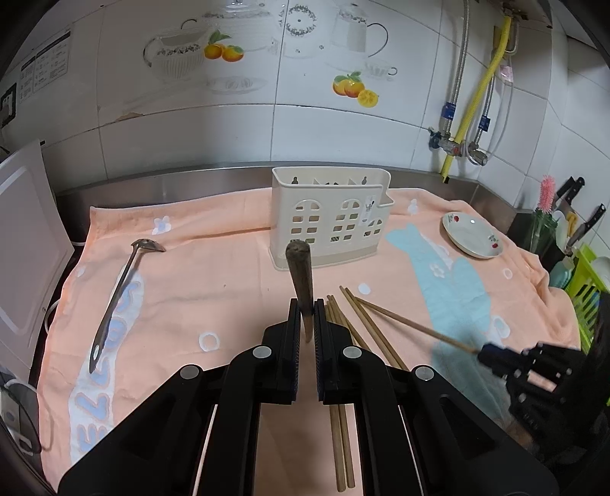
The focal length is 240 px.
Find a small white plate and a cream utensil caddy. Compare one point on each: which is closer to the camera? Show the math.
Small white plate: pixel (473, 234), depth ≈ 51.0 cm
Cream utensil caddy: pixel (332, 217), depth ≈ 32.1 cm
Depths: 32.1 < 51.0
Answer: cream utensil caddy
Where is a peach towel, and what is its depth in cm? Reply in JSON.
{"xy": [214, 274], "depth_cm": 32.7}
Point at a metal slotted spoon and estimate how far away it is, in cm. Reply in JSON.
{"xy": [116, 295], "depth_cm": 24.9}
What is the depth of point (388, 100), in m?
0.386
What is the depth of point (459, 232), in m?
0.511
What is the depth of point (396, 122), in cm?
42.1
